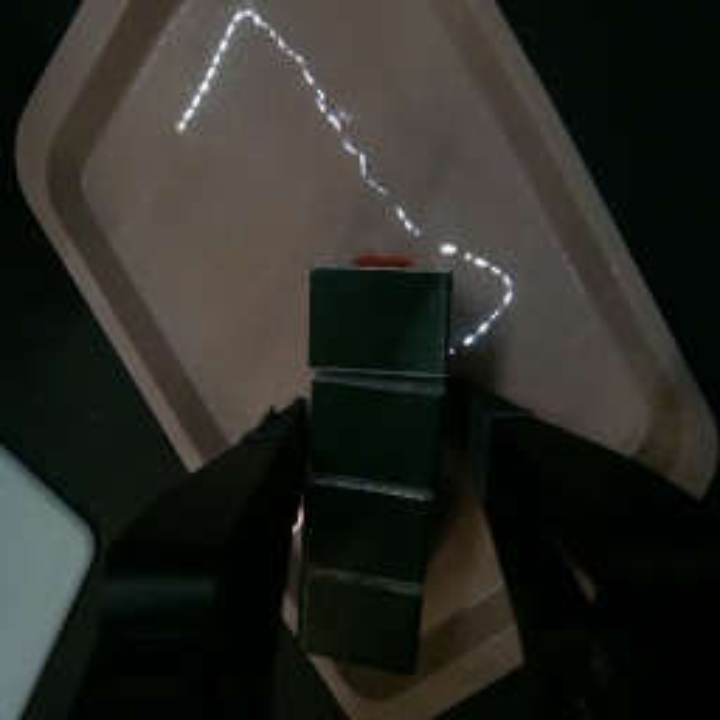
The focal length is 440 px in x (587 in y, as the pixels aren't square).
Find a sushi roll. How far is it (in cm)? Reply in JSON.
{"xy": [381, 507], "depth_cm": 12.0}
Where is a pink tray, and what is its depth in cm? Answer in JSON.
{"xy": [170, 170], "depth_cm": 16.2}
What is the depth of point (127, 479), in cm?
18.0
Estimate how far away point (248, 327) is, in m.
0.165
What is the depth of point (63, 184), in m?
0.161
